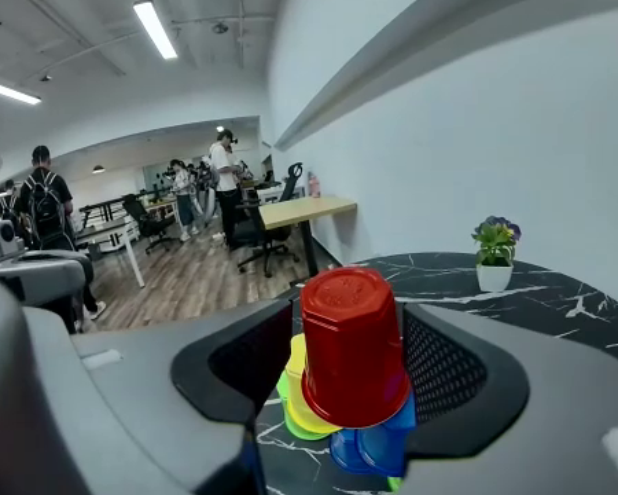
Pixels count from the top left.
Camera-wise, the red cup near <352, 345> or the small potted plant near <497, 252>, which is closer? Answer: the red cup
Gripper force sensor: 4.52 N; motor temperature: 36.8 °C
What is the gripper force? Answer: 4.52 N
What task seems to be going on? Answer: Gripping and stacking plastic cups
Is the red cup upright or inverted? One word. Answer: Inverted
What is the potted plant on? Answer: The potted plant is on a black marble-patterned table.
